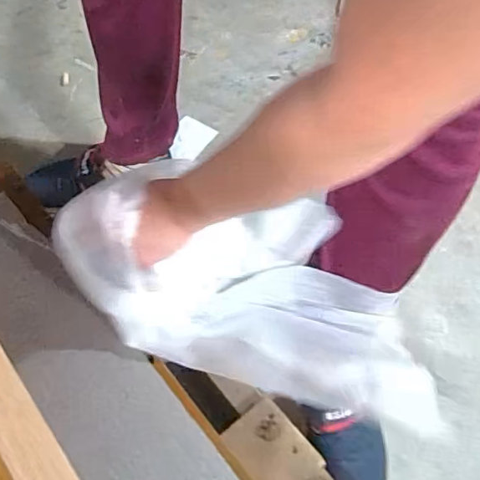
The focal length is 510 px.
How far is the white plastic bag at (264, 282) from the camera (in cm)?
50.8
